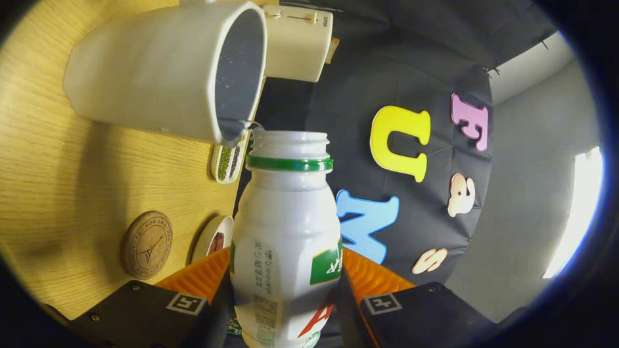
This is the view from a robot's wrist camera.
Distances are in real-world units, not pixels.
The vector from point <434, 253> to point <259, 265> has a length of 104 cm.
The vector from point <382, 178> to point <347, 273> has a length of 72 cm.
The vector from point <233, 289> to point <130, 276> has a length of 14 cm.
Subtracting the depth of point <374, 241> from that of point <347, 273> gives -69 cm.
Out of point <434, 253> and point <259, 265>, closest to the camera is point <259, 265>.
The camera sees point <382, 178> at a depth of 78 cm.
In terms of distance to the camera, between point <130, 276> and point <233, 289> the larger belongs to point <130, 276>.
